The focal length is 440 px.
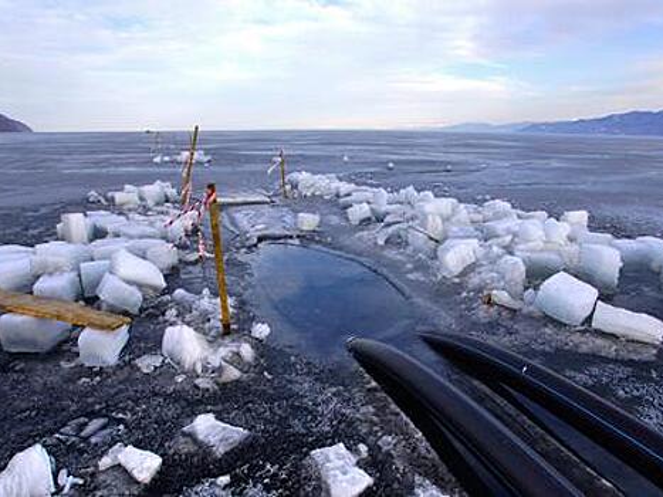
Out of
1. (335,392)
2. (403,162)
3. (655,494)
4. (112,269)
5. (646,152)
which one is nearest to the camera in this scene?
(655,494)

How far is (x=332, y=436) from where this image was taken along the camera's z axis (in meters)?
2.70

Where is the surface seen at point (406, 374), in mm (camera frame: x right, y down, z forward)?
(510, 843, 2934)

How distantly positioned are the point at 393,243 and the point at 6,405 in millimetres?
5323

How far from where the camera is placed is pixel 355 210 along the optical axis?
28.8ft

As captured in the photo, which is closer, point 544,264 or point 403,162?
point 544,264

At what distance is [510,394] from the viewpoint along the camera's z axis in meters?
2.93

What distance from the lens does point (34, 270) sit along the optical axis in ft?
16.7

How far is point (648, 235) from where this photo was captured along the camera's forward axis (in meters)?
7.38

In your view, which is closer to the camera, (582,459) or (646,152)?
(582,459)

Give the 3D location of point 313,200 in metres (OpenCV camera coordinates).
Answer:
(-0.46, -1.26, 11.83)

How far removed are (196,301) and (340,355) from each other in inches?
73.0

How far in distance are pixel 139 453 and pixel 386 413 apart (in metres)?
1.45

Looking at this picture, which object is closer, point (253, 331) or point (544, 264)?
point (253, 331)

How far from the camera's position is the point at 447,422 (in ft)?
8.03

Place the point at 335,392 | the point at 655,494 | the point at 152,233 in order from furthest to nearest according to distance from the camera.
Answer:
the point at 152,233, the point at 335,392, the point at 655,494

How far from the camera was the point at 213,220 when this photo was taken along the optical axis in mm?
3907

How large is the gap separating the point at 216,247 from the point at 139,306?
1.15 m

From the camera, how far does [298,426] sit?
2825mm

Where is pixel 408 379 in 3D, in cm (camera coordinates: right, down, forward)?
(51, 87, 288)

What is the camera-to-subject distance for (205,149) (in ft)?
134

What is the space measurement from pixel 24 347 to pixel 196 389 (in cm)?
172

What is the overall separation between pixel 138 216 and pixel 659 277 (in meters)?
8.89
